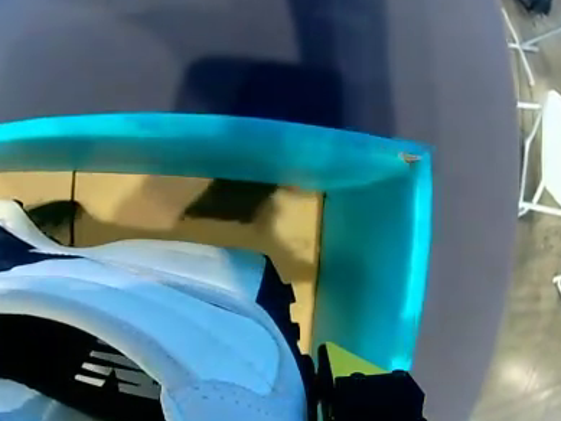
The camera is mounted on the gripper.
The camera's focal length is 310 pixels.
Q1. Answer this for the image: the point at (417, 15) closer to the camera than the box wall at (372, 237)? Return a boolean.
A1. false

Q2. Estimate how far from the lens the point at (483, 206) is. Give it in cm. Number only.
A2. 26.5

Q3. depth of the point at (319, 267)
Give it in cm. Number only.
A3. 24.0

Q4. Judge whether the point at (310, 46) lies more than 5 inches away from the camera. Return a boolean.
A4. true

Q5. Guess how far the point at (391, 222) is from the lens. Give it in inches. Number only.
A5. 4.8

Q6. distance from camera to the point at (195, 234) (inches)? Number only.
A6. 9.0

